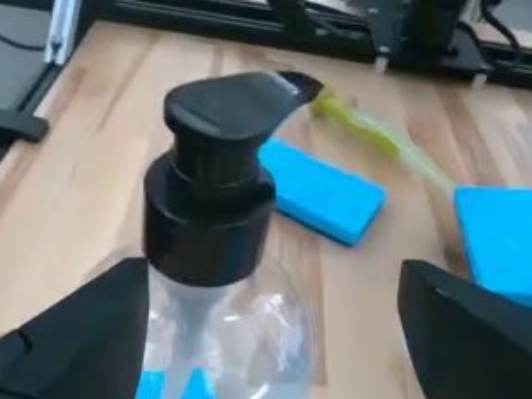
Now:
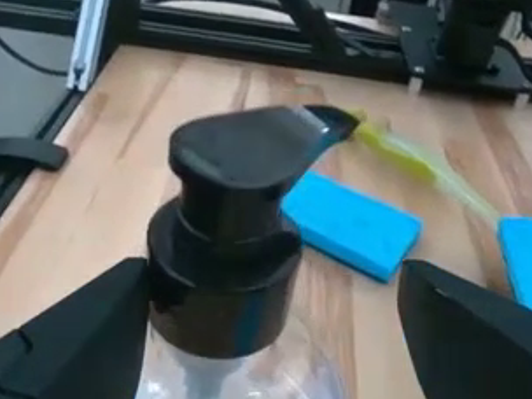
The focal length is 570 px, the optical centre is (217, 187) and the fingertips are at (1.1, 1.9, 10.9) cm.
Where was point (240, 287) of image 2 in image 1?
[223, 225]
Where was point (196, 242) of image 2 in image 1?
[186, 186]
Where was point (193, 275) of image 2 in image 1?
[183, 214]
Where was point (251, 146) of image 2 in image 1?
[232, 103]
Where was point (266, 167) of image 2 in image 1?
[246, 121]
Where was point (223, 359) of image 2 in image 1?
[208, 288]
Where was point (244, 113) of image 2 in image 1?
[225, 78]
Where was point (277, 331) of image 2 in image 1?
[254, 264]
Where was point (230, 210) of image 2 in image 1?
[213, 158]
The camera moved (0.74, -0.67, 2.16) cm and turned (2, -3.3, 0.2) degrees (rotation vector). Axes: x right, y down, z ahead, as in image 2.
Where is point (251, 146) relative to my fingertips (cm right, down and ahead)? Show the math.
In image 1: (232, 103)
Lens distortion: small
Without the rotation = (232, 103) rotated by (-2, 3.3, -0.2) degrees = (265, 123)
Shift in y = 123 − 146 = -23 px
Pixels from centre = 123 − 187 = -64 px
Depth = (focal length × move down − pixels from centre × move ahead) ÷ shift = (570 × (-0.67) − (-64) × 2.16) ÷ (-23) = (-381.9 − (-138.24)) ÷ (-23) = -243.66 ÷ (-23) = 10.6 cm
Right of the camera = (x − centre x) × depth ÷ focal length = (251 − 217) × 10.6 ÷ 570 = 0.6 cm
Down from the camera = (y − centre y) × depth ÷ focal length = (146 − 187) × 10.6 ÷ 570 = -0.8 cm
From the fingertips = (right, down, depth) − fingertips = (0.6, -0.8, 10.6) − (1.1, 1.9, 10.9) = (-0.5, -2.7, -0.3) cm
Between the fingers? no
